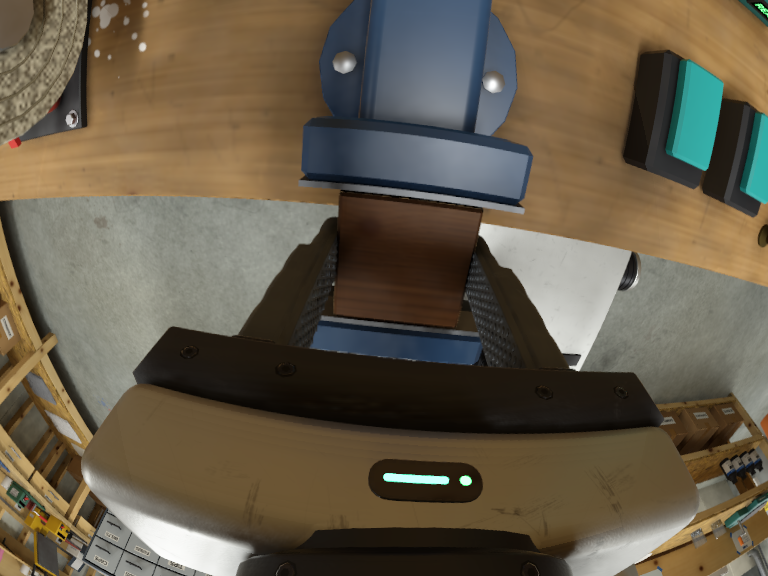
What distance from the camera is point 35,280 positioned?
1418 mm

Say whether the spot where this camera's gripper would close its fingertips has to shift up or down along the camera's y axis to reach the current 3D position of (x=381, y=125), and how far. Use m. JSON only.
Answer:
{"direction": "up", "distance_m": 0.047}

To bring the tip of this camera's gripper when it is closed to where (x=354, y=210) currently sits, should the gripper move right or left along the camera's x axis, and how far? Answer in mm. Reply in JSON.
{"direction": "left", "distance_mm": 26}

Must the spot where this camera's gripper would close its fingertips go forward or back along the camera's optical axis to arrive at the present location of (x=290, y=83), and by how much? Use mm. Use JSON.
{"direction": "forward", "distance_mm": 40}

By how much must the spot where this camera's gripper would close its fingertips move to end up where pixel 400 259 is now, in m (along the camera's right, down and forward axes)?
(-0.003, 0.012, -0.029)

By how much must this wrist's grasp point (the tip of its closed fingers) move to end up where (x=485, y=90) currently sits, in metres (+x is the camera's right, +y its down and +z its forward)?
(0.064, -0.120, 0.020)

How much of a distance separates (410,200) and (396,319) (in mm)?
67

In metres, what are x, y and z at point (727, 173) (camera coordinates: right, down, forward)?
(0.336, -0.112, 0.214)

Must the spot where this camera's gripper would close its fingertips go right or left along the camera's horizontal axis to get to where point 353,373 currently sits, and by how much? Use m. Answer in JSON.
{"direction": "left", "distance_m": 0.018}

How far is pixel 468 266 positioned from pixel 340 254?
0.066 metres

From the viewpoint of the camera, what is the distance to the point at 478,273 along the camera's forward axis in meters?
0.165

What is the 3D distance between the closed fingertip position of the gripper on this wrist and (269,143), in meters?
0.158

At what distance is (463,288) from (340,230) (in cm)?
7.1

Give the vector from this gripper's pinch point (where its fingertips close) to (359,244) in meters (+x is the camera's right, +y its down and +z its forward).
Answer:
(-0.024, 0.004, -0.032)

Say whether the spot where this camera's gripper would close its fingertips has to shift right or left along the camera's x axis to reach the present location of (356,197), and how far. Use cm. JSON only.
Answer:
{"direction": "left", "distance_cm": 2.4}

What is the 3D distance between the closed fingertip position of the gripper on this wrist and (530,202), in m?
0.150

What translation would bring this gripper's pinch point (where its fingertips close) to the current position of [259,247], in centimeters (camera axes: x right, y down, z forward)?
(-48.4, -12.8, 107.1)

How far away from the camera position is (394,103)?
0.179 m

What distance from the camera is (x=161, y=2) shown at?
0.656 ft

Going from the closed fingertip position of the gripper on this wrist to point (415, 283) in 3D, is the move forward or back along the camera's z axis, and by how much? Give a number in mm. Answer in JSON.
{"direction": "back", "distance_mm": 22}
